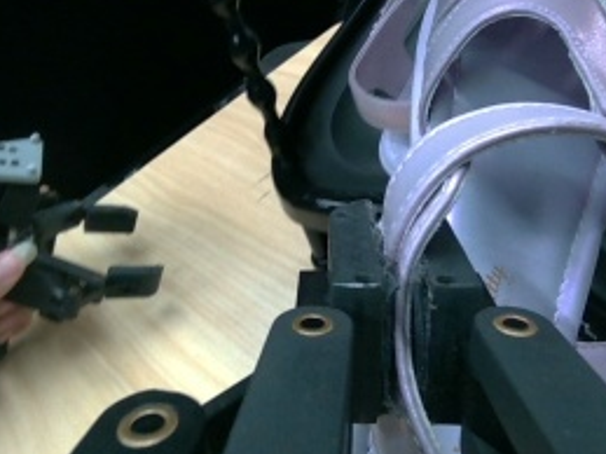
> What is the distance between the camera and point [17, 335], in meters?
0.425
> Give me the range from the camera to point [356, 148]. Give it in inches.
11.3
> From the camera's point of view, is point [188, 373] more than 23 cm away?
Yes.
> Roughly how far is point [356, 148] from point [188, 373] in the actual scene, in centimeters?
18.7
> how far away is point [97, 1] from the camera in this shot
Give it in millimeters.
856
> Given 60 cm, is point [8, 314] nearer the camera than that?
Yes.
